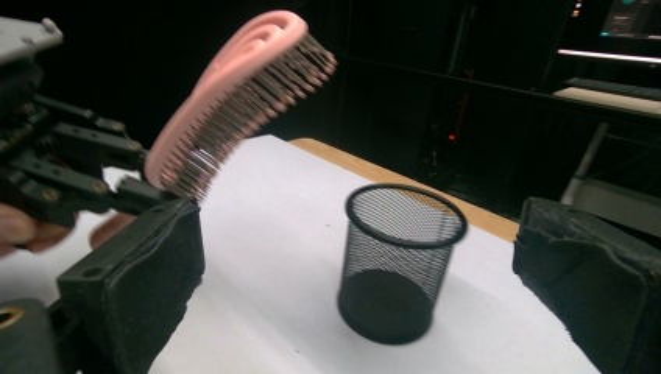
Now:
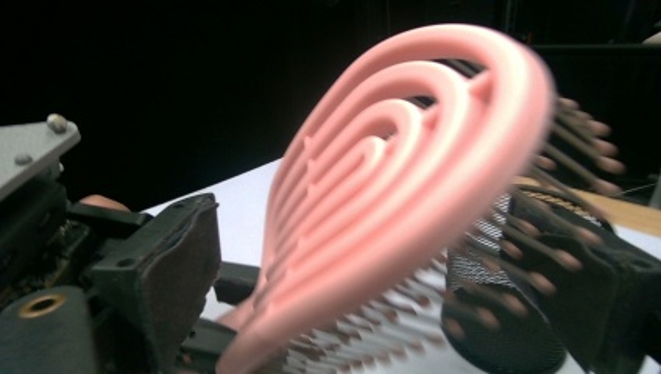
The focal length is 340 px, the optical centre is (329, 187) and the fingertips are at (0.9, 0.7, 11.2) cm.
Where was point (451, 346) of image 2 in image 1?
[340, 317]
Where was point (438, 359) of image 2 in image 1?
[327, 325]
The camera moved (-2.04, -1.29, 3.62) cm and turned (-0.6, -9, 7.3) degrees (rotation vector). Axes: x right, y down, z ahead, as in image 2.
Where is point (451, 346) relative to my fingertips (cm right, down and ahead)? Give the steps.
Match in image 1: (340, 317)
Lens distortion: small
Without the rotation = (340, 317) rotated by (0.6, 9, -7.3) degrees = (411, 310)
Shift in x = 411 - 451 = -40 px
Pixels from centre = 411 - 329 = 82 px
Depth = (focal length × move right - pixels from centre × move ahead) / shift = (340 × (-2.04) - 82 × 3.62) / (-40) = (-693.6 - 296.84) / (-40) = -990.44 / (-40) = 24.8 cm
Right of the camera ≈ 8.9 cm
Down from the camera ≈ 11.8 cm
From the fingertips = (right, down, depth) - fingertips = (8.9, 11.8, 24.8) - (0.9, 0.7, 11.2) = (8.0, 11.1, 13.6) cm
Between the fingers? no
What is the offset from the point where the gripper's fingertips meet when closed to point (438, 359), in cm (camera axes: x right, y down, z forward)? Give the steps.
Match in image 1: (327, 325)
Lens distortion: small
Without the rotation = (327, 325) rotated by (0.6, 9, -7.3) degrees = (398, 319)
Shift in x = 398 - 438 = -40 px
Pixels from centre = 398 - 329 = 69 px
Depth = (focal length × move right - pixels from centre × move ahead) / shift = (340 × (-2.04) - 69 × 3.62) / (-40) = (-693.6 - 249.78) / (-40) = -943.38 / (-40) = 23.6 cm
Right of the camera ≈ 7.6 cm
Down from the camera ≈ 12.1 cm
From the fingertips = (right, down, depth) - fingertips = (7.6, 12.1, 23.6) - (0.9, 0.7, 11.2) = (6.7, 11.4, 12.4) cm
Between the fingers? no
